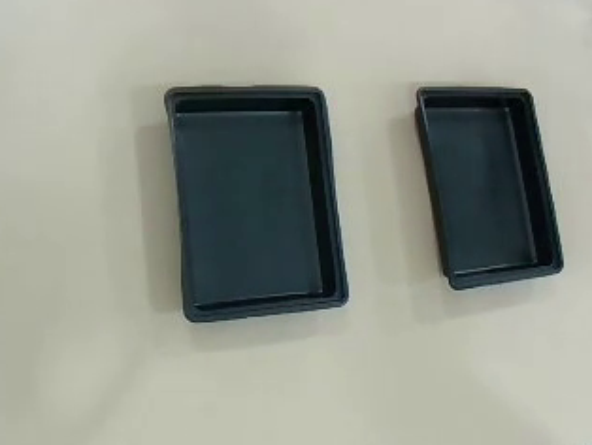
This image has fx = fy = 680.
### How far is the spot at pixel x=521, y=138 from the spot at pixel x=479, y=323 (cm)?
19.5

### From this vantage point, how far off is the spot at pixel x=479, y=323 (cm)?
63.9

### Does the spot at pixel x=310, y=351 lie farther from the camera than the spot at pixel x=521, y=138?
No.

### Where along the depth axis is the spot at pixel x=355, y=51, counting from the camera (cm)?
63.7

### Give me the range from the camera to the spot at pixel x=325, y=287. Measure in cm.
58.2

